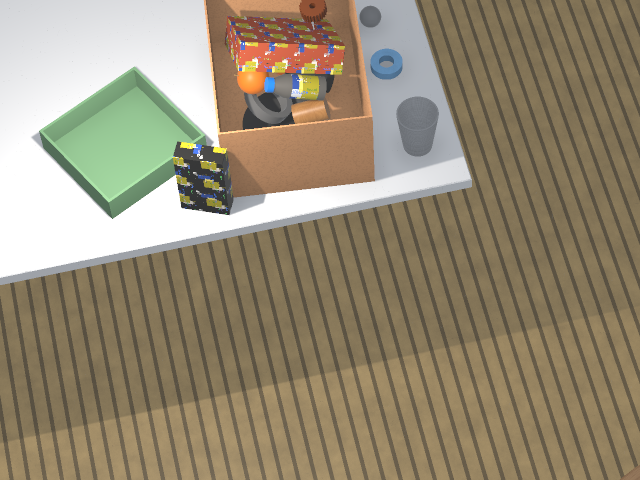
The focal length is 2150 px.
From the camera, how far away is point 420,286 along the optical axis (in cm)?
494.0

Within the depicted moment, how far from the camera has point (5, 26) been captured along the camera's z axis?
4575 mm

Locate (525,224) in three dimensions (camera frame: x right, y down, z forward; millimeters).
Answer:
(481, -36, 5020)

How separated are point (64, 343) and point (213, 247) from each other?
0.418 m

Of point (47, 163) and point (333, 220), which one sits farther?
point (333, 220)

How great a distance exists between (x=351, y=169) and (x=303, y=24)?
0.326 m

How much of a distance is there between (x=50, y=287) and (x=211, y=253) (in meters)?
0.382

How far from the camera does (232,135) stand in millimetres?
4135

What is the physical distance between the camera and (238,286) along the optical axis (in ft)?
16.272

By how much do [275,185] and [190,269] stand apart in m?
0.751

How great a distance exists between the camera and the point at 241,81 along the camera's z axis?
429.8 cm

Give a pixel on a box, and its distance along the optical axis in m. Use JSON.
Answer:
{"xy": [284, 45], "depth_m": 4.239}

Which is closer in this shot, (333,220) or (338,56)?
(338,56)

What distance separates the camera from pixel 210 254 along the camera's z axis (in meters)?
5.011

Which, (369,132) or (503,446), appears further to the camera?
(503,446)

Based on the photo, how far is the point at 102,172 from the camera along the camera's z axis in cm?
435.5

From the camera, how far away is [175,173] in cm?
420.0

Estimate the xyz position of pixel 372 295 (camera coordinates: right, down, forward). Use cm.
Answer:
(12.1, 12.8, 493.2)
